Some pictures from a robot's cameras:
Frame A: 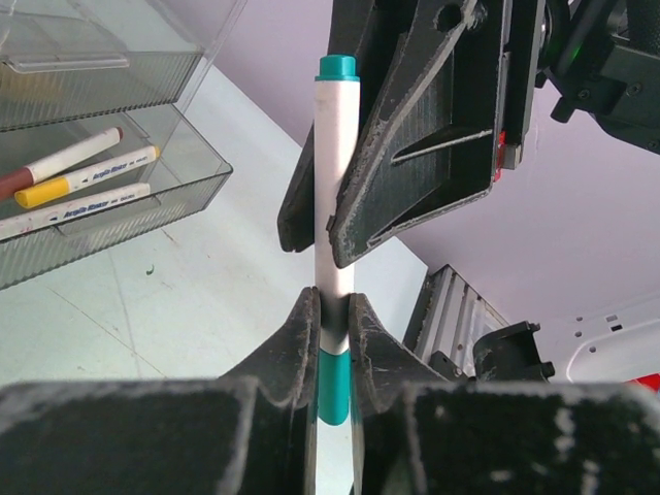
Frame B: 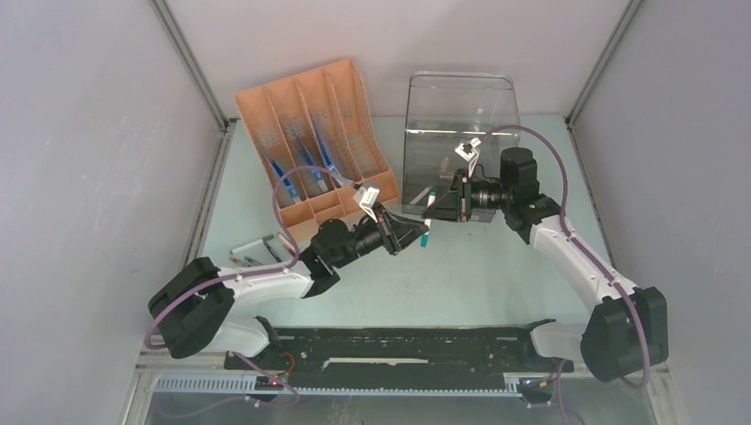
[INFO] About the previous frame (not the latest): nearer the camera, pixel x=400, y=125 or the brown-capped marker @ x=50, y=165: Pixel x=400, y=125
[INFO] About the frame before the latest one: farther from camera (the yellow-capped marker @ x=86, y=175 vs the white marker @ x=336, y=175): The yellow-capped marker
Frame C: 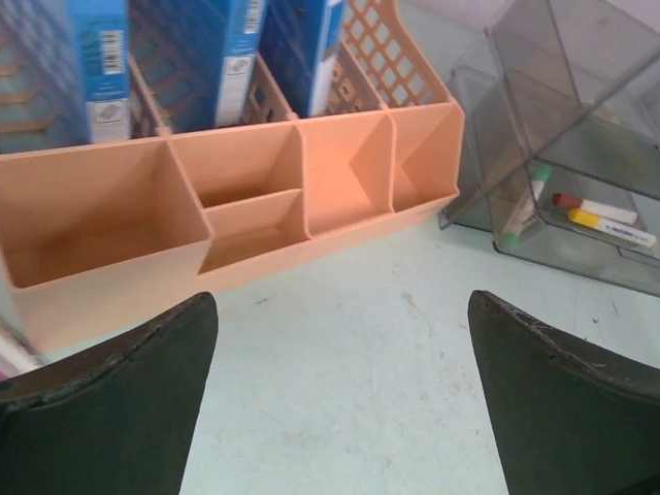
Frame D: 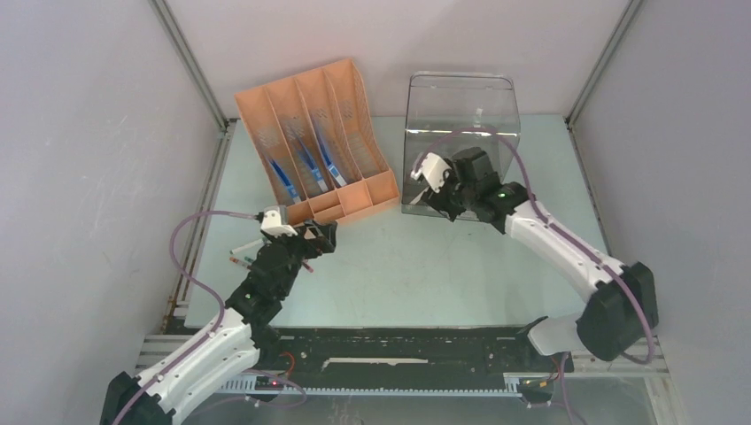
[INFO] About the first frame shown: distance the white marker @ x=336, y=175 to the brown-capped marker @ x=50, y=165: 259 mm
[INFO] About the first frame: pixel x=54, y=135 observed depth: 322 mm
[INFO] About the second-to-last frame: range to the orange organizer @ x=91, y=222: 259 mm
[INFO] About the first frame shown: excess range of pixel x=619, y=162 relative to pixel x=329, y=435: 186 mm
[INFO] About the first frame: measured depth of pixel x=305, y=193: 135 mm
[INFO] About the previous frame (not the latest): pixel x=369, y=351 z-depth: 324 mm
